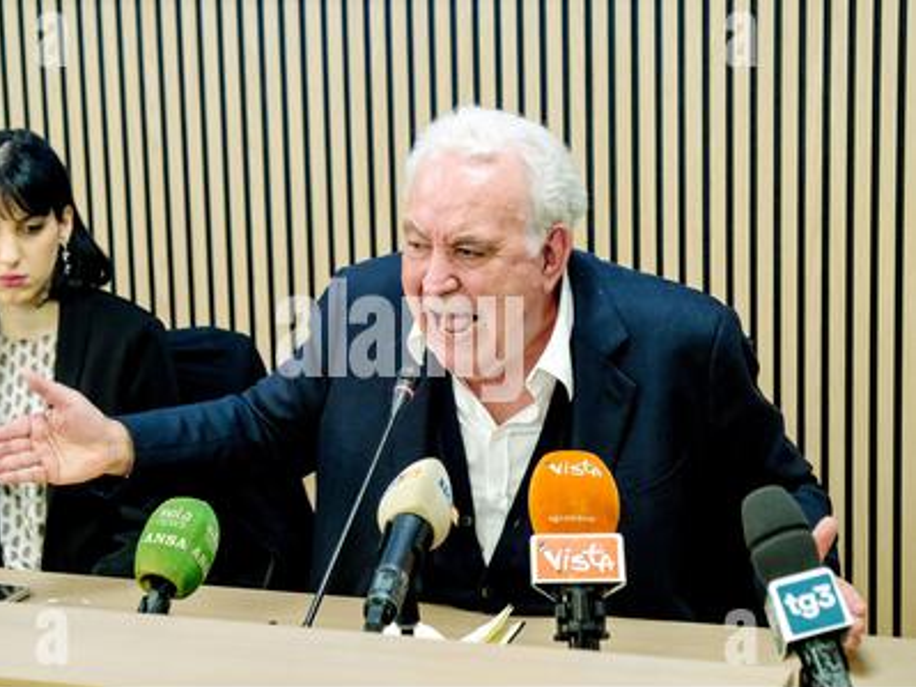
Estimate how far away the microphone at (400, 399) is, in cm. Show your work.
Edge pixels: (410, 377), (303, 625)
Actual size across the view ~ 26.3 cm
Size in pixels = sqrt((410 - 303)**2 + (625 - 377)**2) = 270 px
Focal length ~ 2600 px
Depth = focal length * actual size / size in pixels = 2600 * 26.3 / 270 = 253.3 cm
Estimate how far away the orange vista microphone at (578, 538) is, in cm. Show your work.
Edge pixels: (574, 450), (582, 650)
Actual size across the view ~ 17.5 cm
Size in pixels = sqrt((582 - 574)**2 + (650 - 450)**2) = 200 px
Depth = focal length * actual size / size in pixels = 2600 * 17.5 / 200 = 227.5 cm
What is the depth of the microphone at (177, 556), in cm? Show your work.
Edge pixels: (167, 499), (167, 614)
Actual size across the view ~ 10.7 cm
Size in pixels = 614 - 499 = 115 px
Depth = focal length * actual size / size in pixels = 2600 * 10.7 / 115 = 241.9 cm
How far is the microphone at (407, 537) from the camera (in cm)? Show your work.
Edge pixels: (425, 458), (400, 633)
Actual size across the view ~ 15.7 cm
Size in pixels = sqrt((425 - 400)**2 + (633 - 458)**2) = 177 px
Depth = focal length * actual size / size in pixels = 2600 * 15.7 / 177 = 230.6 cm
